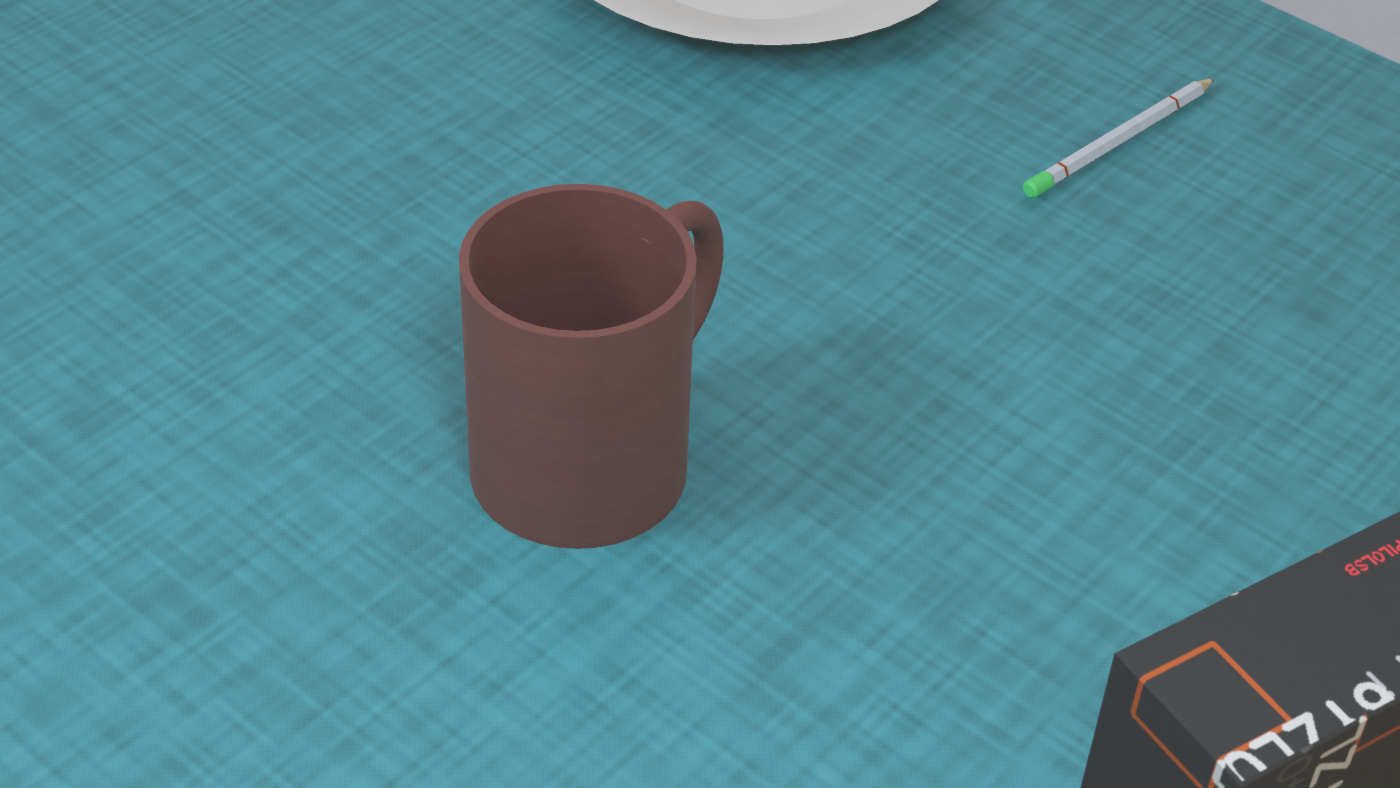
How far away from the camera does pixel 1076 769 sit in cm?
67.6

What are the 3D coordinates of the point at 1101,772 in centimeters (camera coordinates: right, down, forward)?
(9.0, 8.5, 50.3)

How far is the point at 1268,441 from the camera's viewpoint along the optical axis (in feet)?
2.56

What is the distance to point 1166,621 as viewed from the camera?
28.33 inches

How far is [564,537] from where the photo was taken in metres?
0.73

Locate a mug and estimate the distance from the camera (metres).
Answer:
(586,396), 0.686 metres

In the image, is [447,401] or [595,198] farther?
[447,401]

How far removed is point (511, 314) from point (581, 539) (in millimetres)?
79

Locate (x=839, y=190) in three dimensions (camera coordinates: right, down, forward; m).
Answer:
(0.054, -0.079, 0.873)

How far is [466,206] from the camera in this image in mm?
858

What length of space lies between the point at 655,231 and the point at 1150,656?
28.5cm

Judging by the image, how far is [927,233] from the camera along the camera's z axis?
85.6cm

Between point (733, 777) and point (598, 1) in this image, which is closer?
point (733, 777)

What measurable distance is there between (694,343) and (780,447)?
5.9 cm

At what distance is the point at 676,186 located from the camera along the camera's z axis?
2.860 feet

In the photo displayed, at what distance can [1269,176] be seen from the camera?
89.0 cm

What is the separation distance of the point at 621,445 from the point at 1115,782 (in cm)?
24.7

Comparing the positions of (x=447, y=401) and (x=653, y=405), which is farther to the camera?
(x=447, y=401)
